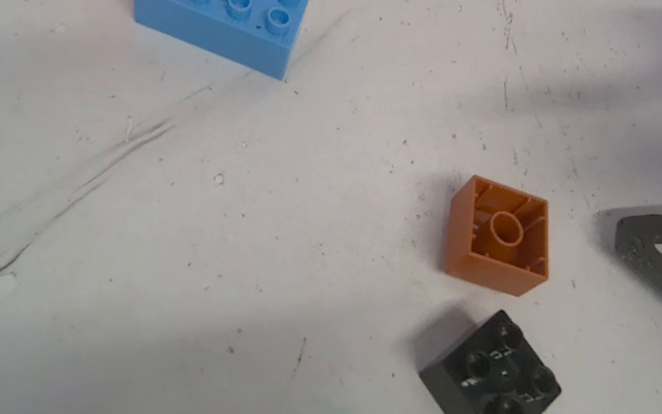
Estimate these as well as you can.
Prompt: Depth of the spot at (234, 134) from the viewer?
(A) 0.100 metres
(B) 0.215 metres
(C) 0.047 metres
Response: B

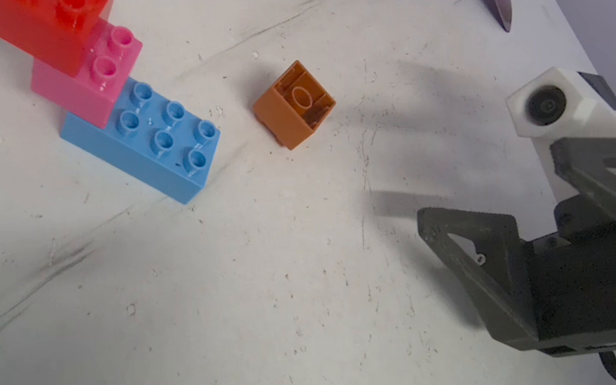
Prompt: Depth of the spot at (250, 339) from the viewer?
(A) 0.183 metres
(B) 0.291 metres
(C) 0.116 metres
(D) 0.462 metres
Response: A

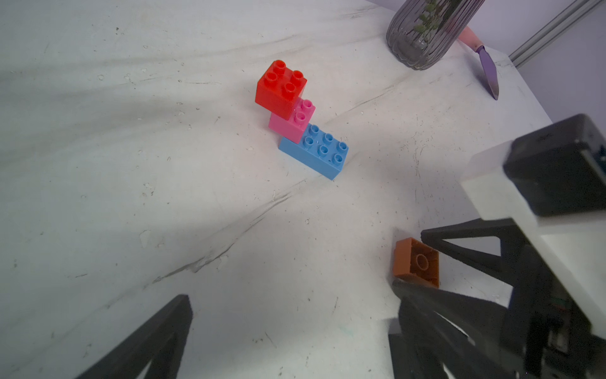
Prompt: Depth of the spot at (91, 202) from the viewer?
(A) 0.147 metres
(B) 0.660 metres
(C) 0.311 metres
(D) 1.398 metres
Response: A

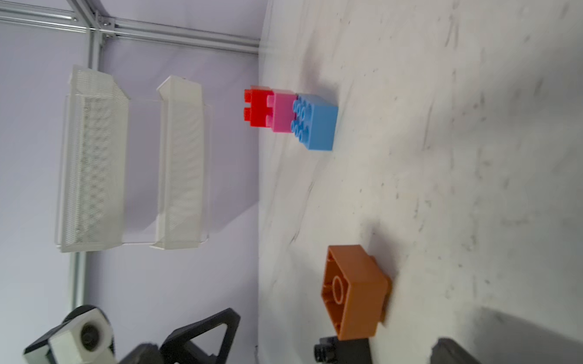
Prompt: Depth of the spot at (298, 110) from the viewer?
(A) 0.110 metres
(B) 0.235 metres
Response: B

